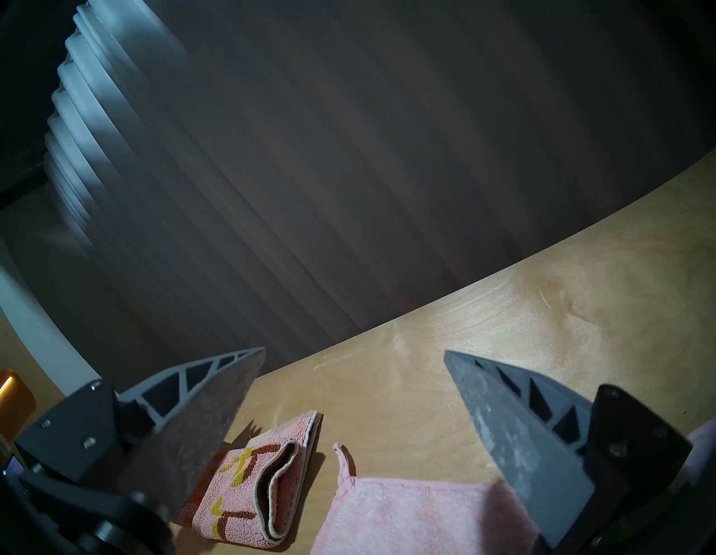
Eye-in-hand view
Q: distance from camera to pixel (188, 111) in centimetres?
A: That's 91.7 centimetres.
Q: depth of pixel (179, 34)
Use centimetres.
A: 76.4 centimetres from the camera.
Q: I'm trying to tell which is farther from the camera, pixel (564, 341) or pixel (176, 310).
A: Pixel (176, 310) is deeper.
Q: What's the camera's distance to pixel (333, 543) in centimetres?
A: It's about 17.3 centimetres away.
